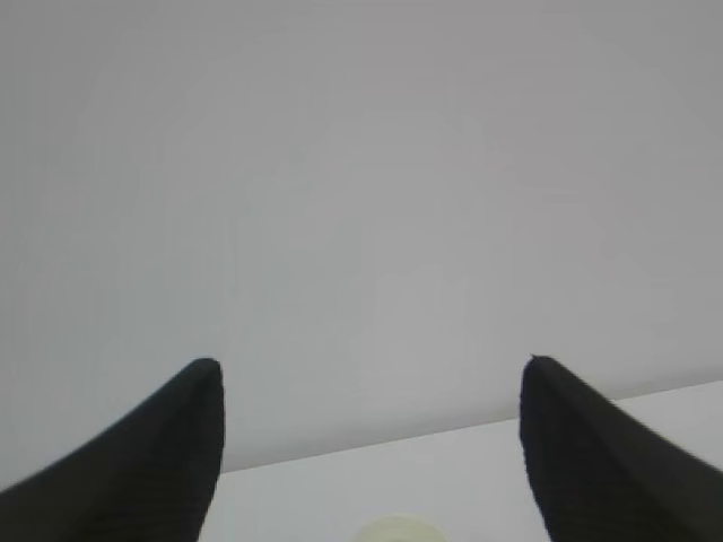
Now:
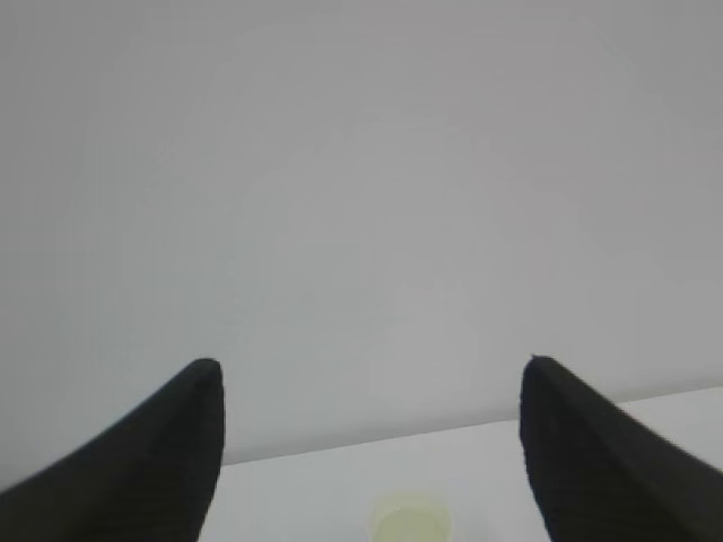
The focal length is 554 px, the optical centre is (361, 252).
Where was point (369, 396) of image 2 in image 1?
[351, 402]
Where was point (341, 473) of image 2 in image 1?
[317, 497]
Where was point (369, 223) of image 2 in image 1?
[347, 189]
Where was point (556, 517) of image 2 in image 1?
on the gripper
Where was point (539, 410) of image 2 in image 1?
on the gripper
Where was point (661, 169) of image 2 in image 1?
[701, 120]
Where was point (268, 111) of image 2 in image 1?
[212, 42]
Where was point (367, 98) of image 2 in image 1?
[340, 26]
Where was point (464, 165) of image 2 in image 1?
[463, 115]
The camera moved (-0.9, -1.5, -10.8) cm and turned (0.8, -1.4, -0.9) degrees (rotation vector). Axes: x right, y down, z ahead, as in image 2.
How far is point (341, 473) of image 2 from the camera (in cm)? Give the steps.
In image 1: (317, 497)
Lens distortion: small
With the camera's turn undone = (317, 497) rotated by (-0.8, 1.4, 0.9) degrees = (326, 505)
Shift in y = 505 - 473 = 32 px
Pixels from centre = 505 - 252 = 253 px
Depth = (focal length × move down - pixels from centre × move ahead) / shift = (554 × (-1.5) - 253 × (-10.8)) / 32 = (-831 - (-2732.4)) / 32 = 1901.4 / 32 = 59.4 cm
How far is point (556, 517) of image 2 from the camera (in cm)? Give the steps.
In image 1: it moves with the camera, so can't triangulate
Depth ≈ 9.6 cm
